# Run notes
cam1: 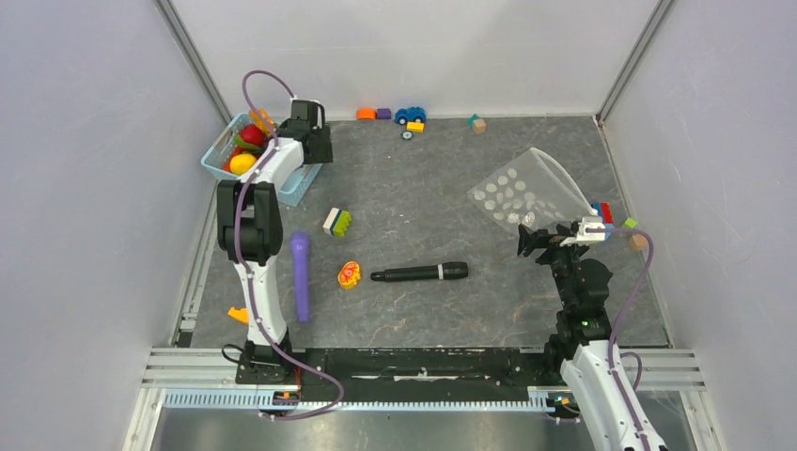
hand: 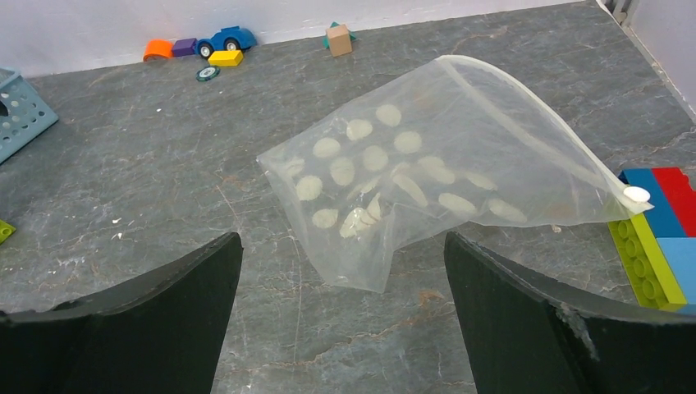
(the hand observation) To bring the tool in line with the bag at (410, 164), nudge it right.
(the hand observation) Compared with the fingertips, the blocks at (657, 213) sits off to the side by 8.9 in right.
